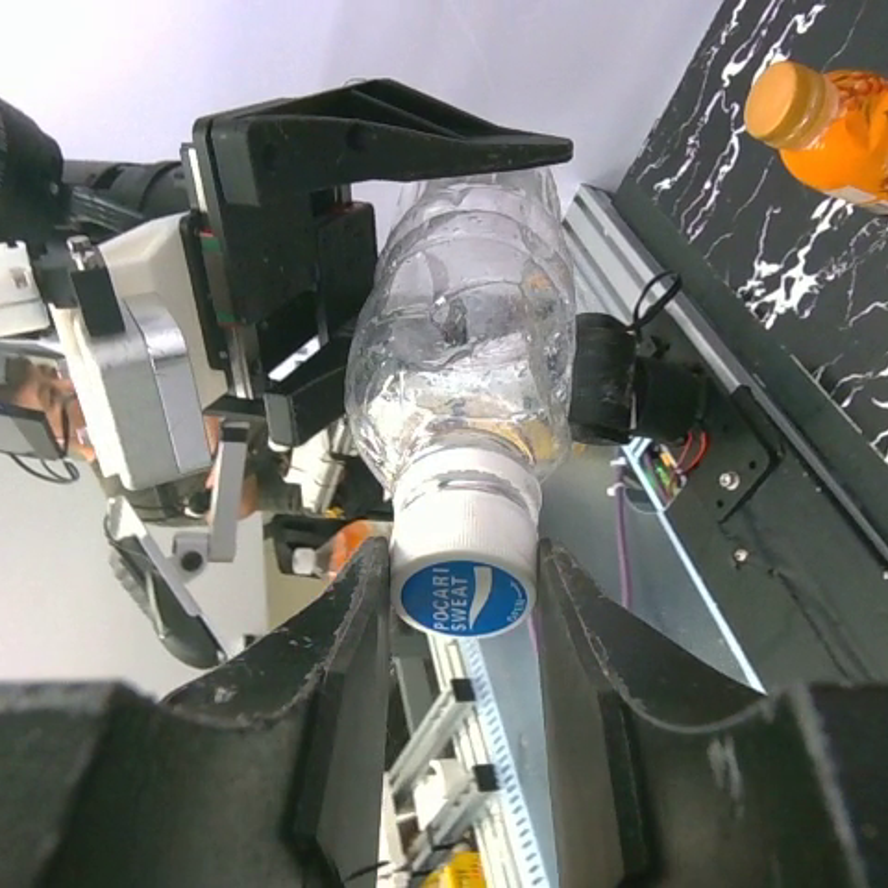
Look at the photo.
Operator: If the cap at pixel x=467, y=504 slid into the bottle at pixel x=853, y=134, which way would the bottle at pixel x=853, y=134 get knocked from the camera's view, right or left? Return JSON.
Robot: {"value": "right"}
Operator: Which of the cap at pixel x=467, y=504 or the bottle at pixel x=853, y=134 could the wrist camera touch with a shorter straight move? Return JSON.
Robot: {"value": "the cap"}
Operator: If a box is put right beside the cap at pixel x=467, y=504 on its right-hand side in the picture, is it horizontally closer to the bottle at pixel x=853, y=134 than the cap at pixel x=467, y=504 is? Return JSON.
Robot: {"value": "yes"}
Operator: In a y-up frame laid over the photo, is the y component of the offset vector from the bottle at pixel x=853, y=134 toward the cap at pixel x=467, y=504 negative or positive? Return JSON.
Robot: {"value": "negative"}
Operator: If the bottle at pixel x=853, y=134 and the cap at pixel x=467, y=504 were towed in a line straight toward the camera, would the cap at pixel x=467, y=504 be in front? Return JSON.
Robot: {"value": "yes"}
